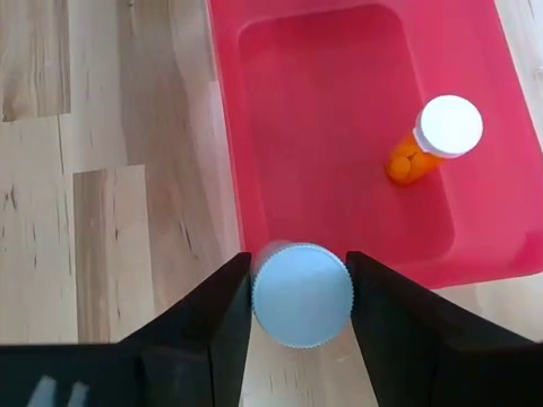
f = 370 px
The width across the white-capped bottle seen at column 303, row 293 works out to 2.5 centimeters.
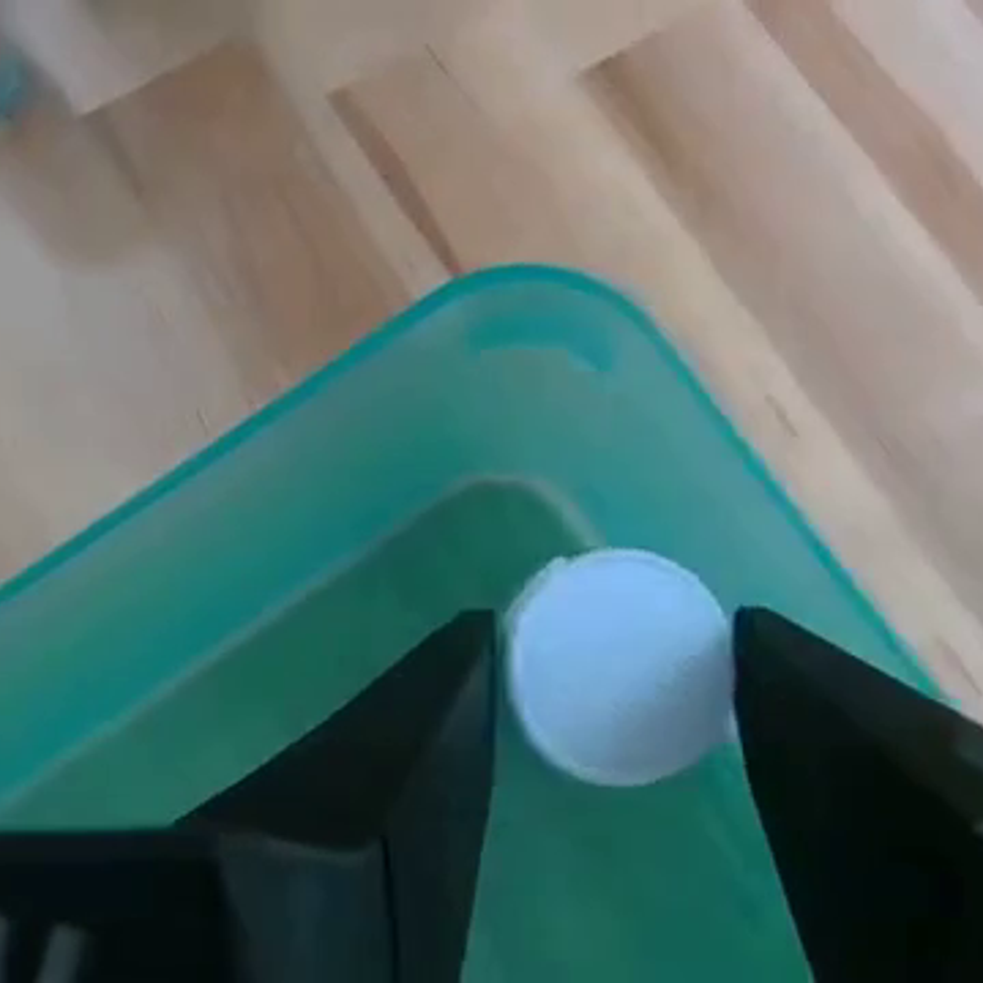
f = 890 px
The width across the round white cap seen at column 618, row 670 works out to 2.5 centimeters.
